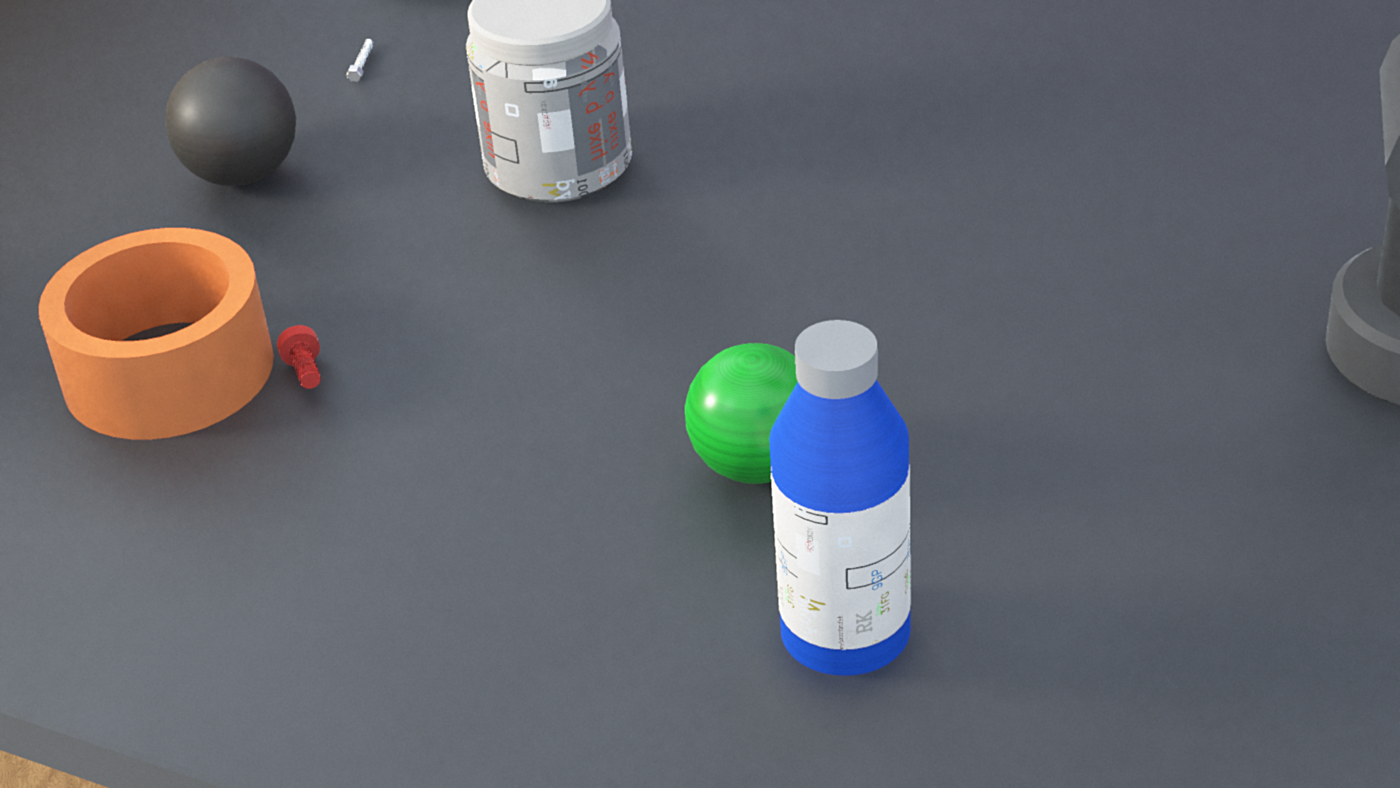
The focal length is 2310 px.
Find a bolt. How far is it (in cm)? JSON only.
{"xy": [301, 353], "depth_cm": 107.7}
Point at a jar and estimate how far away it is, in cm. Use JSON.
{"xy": [549, 96], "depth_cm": 113.7}
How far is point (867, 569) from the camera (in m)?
0.882
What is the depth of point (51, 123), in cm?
127.5
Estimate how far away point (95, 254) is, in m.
1.091
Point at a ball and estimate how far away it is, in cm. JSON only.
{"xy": [739, 409], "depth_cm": 96.8}
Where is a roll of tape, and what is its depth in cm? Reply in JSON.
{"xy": [168, 367], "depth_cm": 103.5}
